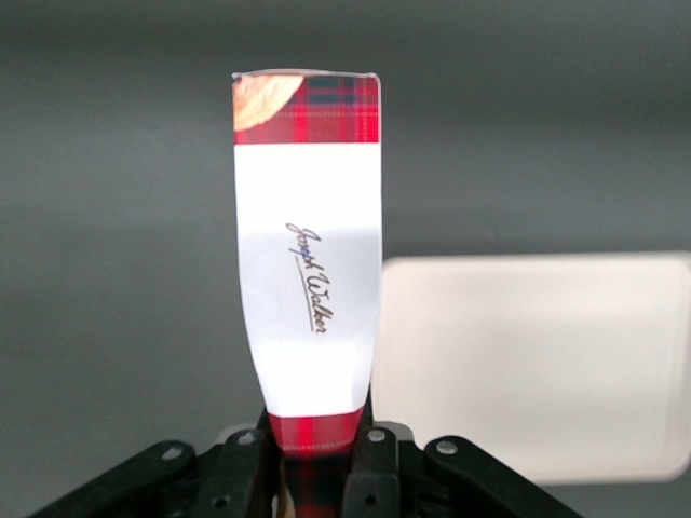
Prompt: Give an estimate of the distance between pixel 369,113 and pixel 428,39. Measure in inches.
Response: Best guess: 14.2 inches.

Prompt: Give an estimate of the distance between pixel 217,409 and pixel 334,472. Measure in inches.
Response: Best guess: 14.7 inches.

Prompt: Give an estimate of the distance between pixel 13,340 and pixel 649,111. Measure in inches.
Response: Best guess: 27.5 inches.

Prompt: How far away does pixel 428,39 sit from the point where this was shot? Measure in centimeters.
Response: 41.2 centimeters.

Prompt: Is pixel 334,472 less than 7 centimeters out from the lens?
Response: no

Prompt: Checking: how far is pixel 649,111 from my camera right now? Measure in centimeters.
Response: Pixel 649,111 sits about 42.7 centimeters away.

